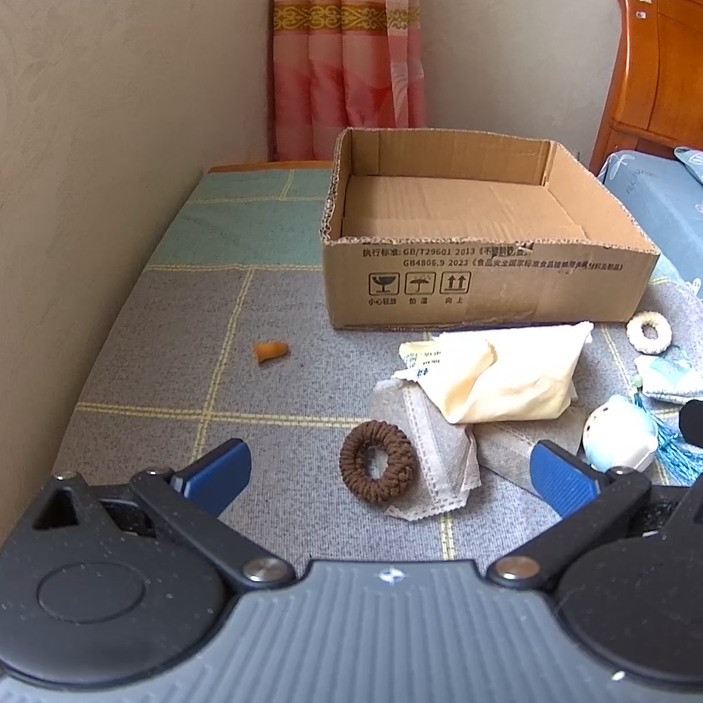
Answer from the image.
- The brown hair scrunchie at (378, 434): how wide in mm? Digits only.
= 42
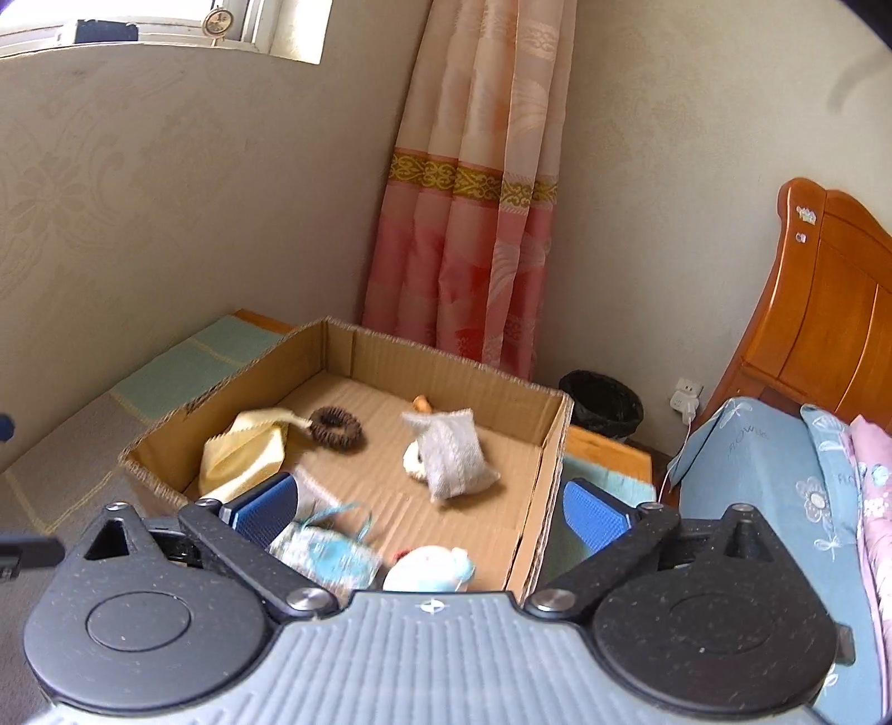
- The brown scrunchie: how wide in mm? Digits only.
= 43
